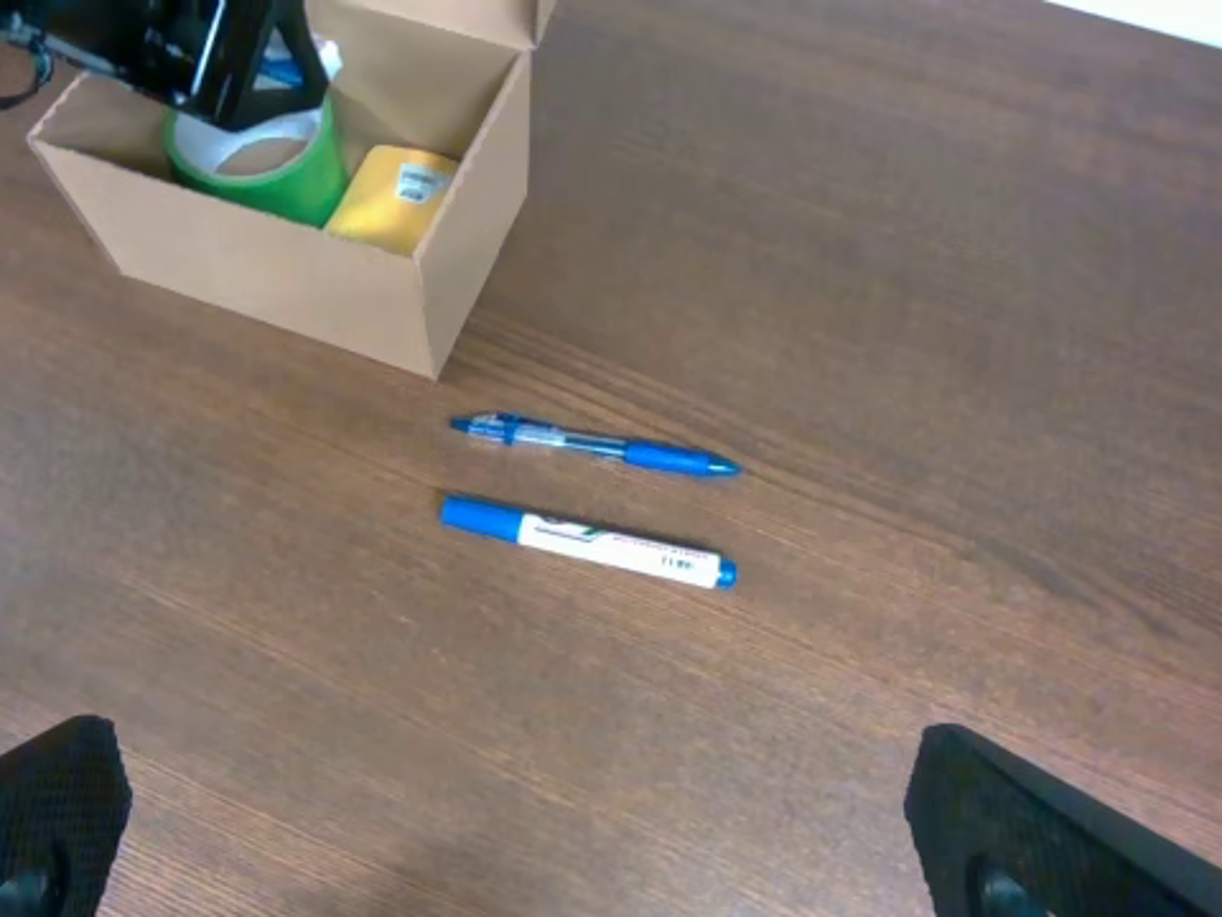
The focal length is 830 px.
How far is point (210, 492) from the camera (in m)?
0.405
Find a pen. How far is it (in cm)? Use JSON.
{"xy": [507, 429], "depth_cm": 41.2}
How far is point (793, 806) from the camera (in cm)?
35.0
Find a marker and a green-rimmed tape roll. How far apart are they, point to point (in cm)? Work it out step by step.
Marker: at (507, 523), depth ≈ 38.6 cm
Green-rimmed tape roll: at (299, 192), depth ≈ 43.8 cm
Offset across the image ≈ 20.5 cm
Depth offset = 43.8 - 38.6 = 5.2 cm
Total distance = sqrt(offset across the image^2 + depth offset^2) = sqrt(20.5^2 + 5.2^2) = 21.1 cm
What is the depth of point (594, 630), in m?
0.380
